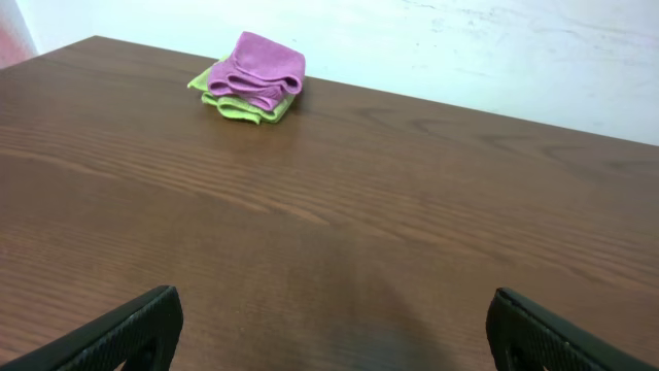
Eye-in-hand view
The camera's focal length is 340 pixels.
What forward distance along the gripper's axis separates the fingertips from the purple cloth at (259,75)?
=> 37.4 centimeters
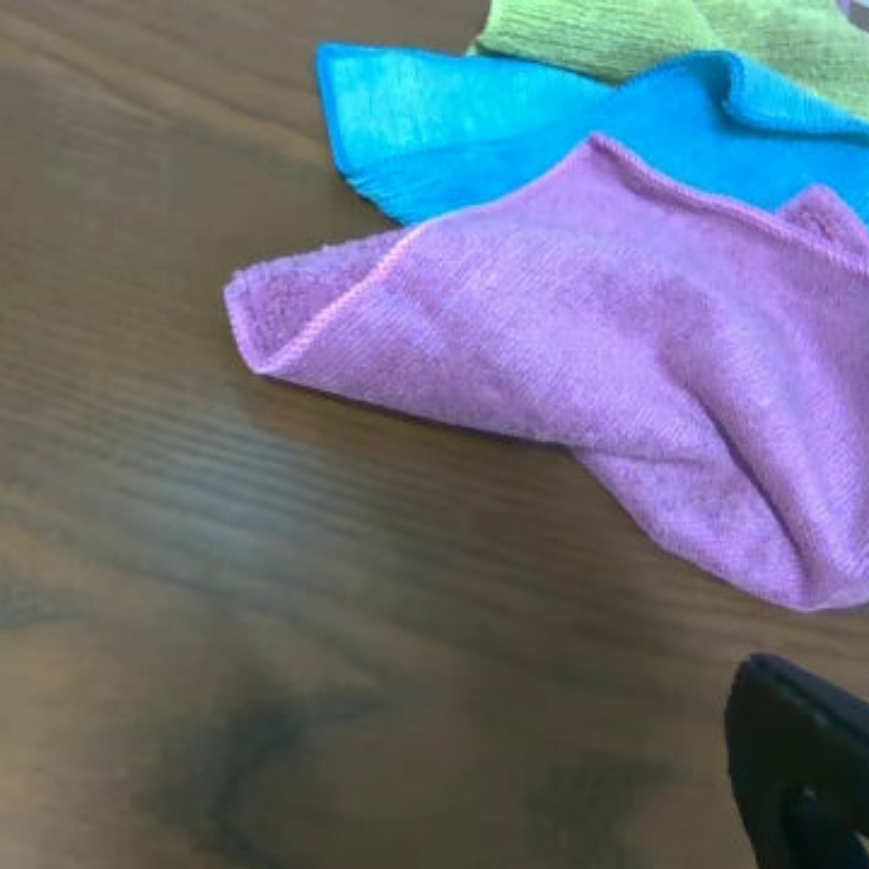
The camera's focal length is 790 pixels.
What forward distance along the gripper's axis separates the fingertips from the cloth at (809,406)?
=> 14.6 centimeters
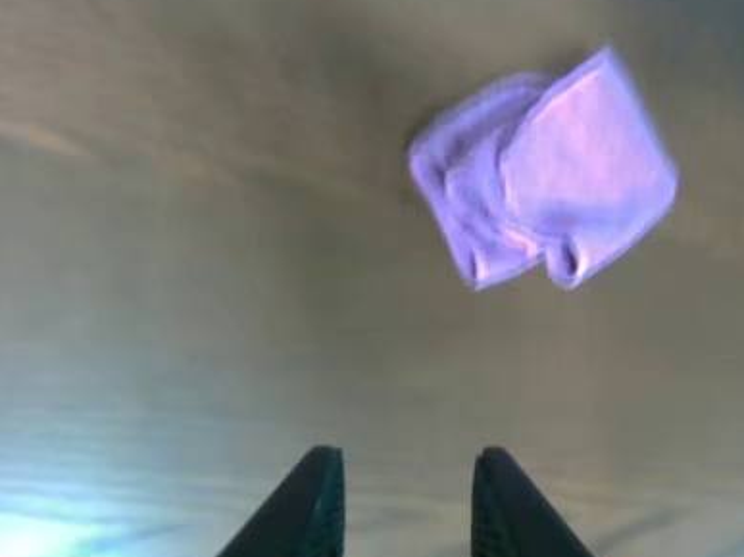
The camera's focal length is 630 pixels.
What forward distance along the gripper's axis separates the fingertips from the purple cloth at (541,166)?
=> 29.5 centimeters
